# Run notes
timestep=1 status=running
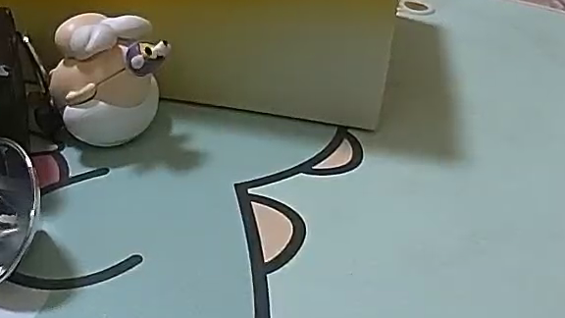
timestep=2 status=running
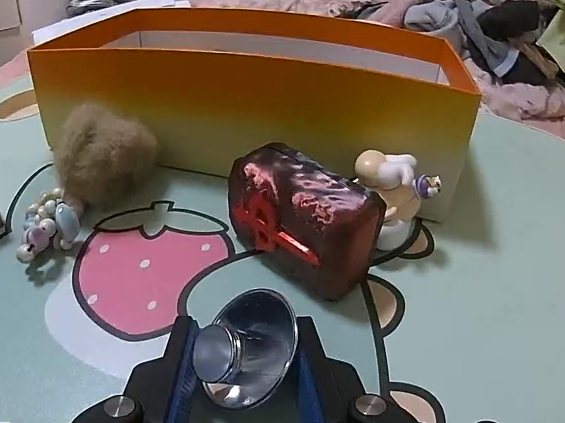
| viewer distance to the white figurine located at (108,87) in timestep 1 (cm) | 17.6 |
